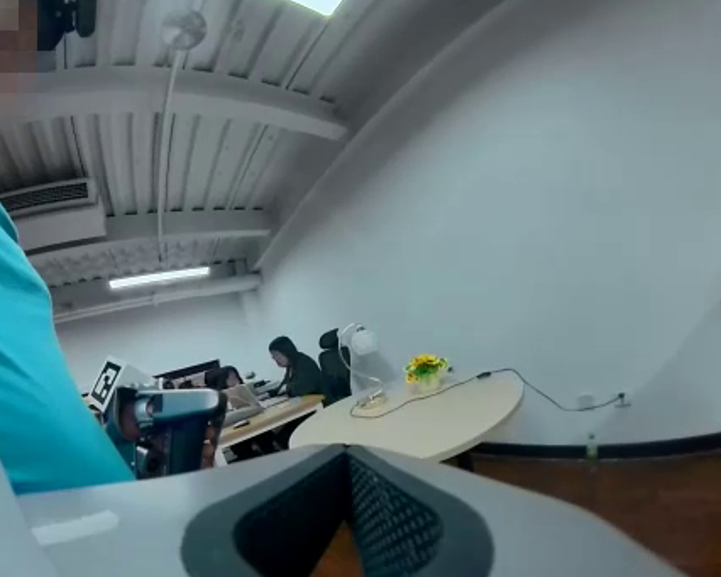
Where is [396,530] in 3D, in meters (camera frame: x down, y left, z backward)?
(0.079, -0.013, -0.064)

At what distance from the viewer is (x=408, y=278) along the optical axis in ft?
6.68

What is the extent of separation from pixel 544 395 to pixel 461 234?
1125 millimetres

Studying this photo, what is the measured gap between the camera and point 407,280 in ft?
6.73

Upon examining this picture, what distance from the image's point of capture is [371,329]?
2.36 metres

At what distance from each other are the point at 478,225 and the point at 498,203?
0.622 ft

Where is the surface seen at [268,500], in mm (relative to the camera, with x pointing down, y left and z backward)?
(61, 26, -58)

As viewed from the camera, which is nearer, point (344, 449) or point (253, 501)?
point (253, 501)

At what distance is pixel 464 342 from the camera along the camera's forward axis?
1646 mm

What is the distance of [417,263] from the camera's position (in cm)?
197.0

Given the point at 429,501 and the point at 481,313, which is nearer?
the point at 429,501

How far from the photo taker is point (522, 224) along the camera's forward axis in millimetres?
1348

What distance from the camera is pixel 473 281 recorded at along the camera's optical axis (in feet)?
5.29

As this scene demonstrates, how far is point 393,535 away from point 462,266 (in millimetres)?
1762

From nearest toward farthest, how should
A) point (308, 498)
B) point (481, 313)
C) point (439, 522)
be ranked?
point (439, 522) < point (308, 498) < point (481, 313)

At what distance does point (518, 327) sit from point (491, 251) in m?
0.49

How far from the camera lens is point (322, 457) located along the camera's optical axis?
0.09m

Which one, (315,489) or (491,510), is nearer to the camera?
(491,510)

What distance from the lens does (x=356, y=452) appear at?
0.314 feet

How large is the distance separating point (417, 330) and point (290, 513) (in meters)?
1.97

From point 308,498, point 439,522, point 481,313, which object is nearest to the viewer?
point 439,522

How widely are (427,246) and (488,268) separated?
20.00 inches

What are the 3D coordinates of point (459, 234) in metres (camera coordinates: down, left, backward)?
(-0.372, -0.674, -1.677)
